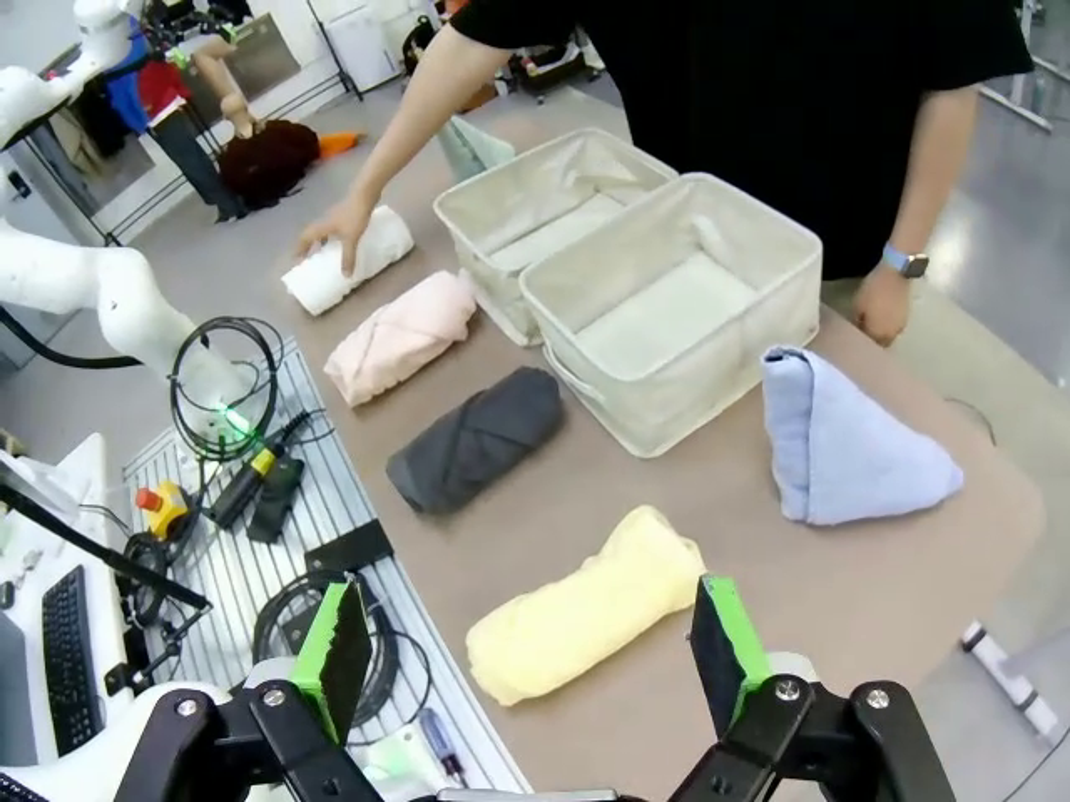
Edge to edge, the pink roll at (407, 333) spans 3.7 inches.
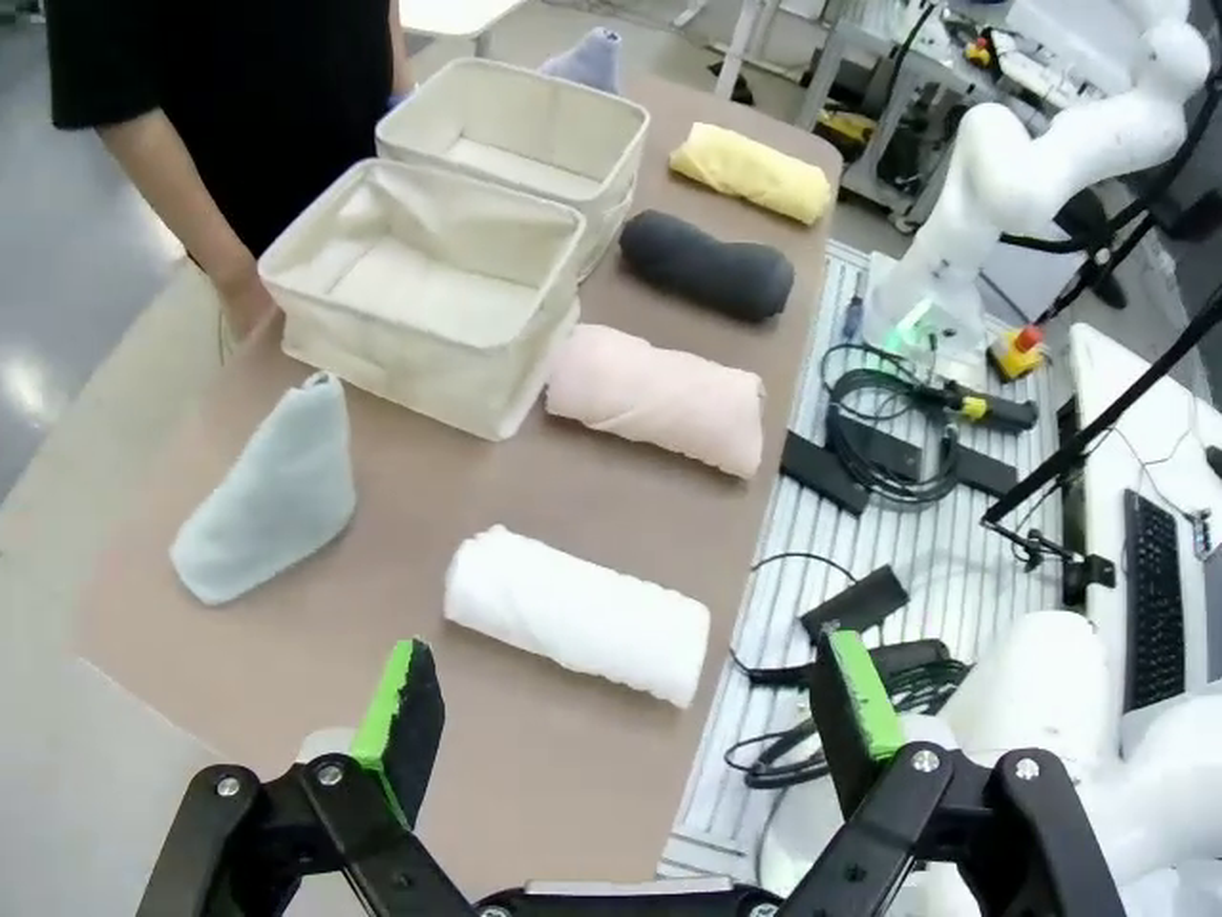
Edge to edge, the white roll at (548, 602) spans 3.4 inches.
